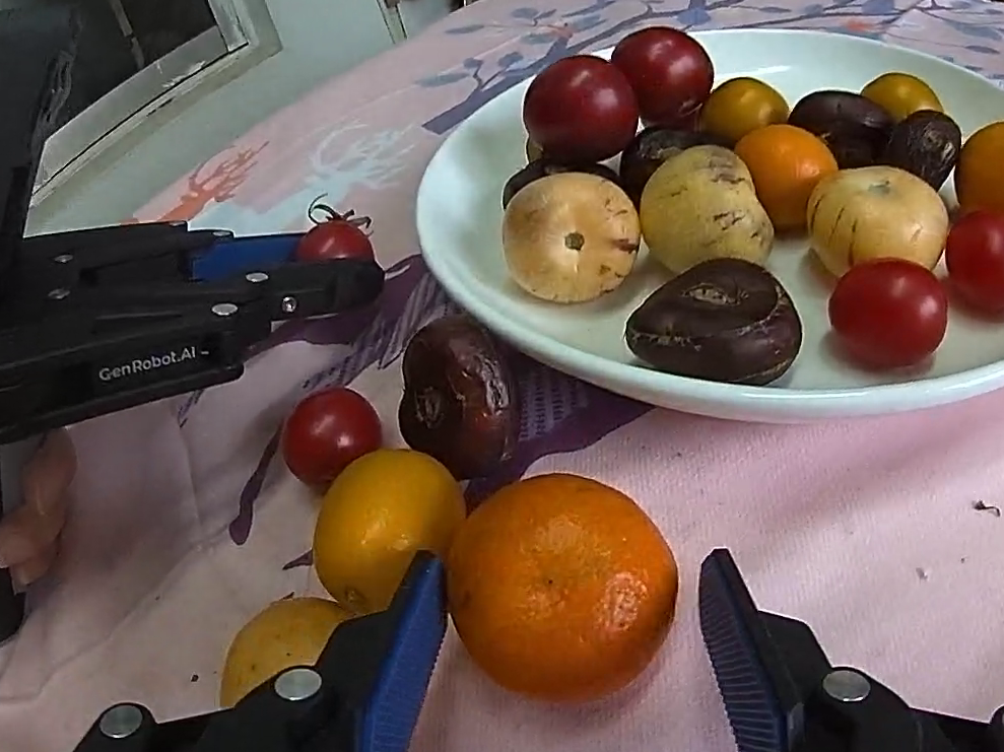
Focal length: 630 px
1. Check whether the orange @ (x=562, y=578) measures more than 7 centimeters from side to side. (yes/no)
No
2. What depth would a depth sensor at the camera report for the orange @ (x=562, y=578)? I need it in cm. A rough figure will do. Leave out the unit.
11
